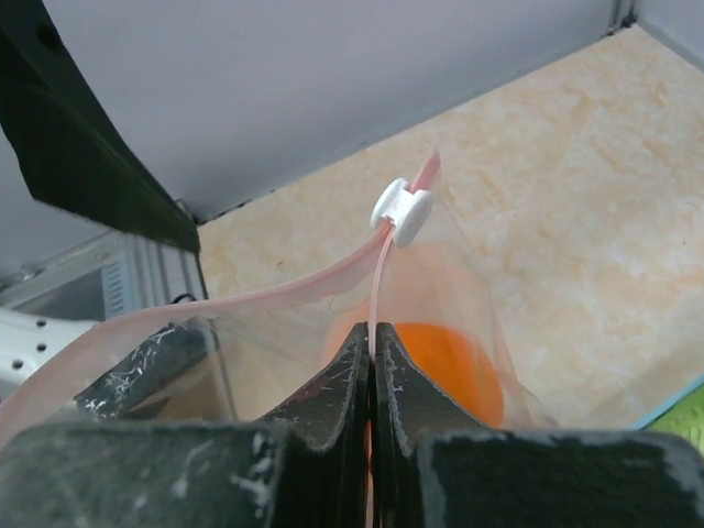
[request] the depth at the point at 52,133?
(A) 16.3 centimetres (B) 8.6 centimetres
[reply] A
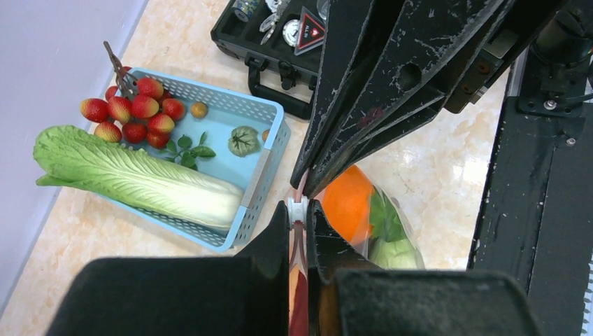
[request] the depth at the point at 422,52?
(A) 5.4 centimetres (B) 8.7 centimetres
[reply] B
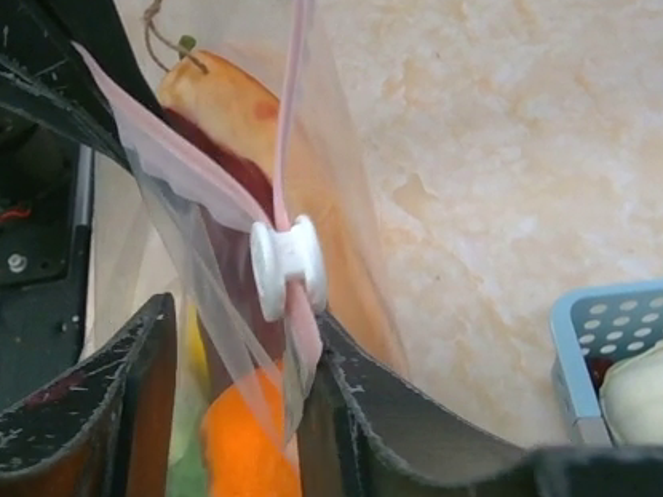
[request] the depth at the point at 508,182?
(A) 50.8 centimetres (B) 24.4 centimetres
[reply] A
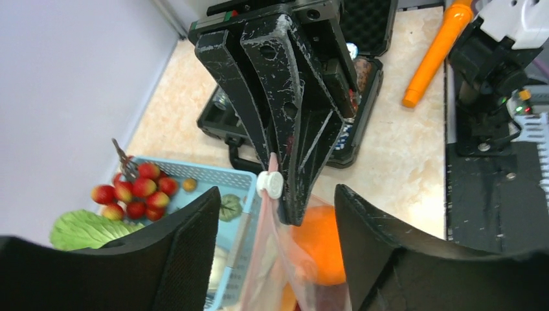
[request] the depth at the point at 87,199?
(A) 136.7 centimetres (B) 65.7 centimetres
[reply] B
